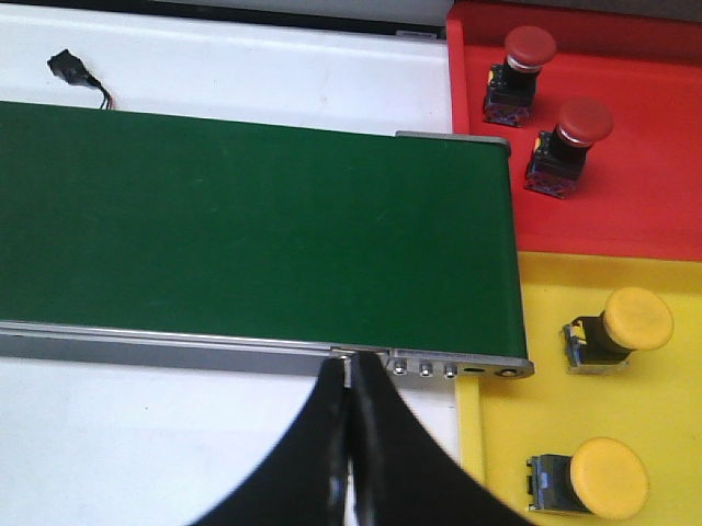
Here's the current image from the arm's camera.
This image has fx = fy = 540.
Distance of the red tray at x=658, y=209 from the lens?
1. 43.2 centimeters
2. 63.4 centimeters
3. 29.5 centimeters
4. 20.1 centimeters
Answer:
1. 43.2 centimeters
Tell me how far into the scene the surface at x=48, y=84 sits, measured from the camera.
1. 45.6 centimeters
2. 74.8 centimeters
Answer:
1. 45.6 centimeters
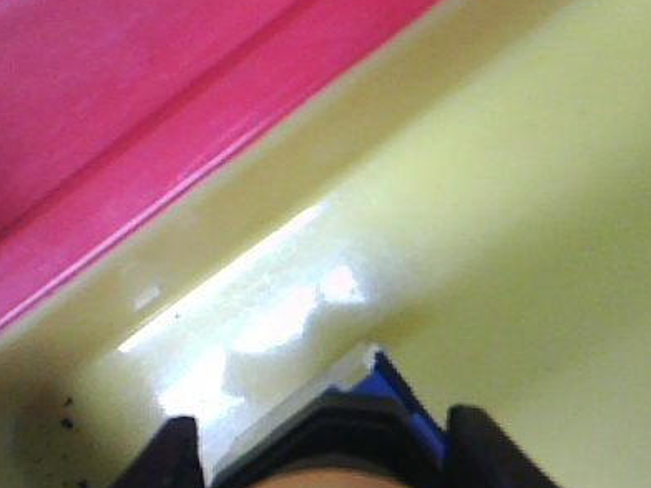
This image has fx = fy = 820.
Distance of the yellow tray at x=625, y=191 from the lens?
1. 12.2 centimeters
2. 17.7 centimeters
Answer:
2. 17.7 centimeters
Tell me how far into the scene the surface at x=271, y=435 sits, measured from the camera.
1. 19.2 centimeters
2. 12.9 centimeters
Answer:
2. 12.9 centimeters
